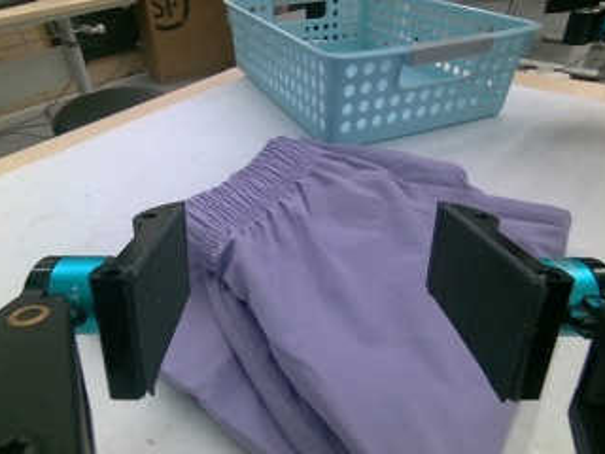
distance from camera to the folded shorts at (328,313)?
218 mm
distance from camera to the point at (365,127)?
362 mm
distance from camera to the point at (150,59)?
2285 mm
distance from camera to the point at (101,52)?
2210 mm
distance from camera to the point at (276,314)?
184 mm
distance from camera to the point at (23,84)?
1557 mm
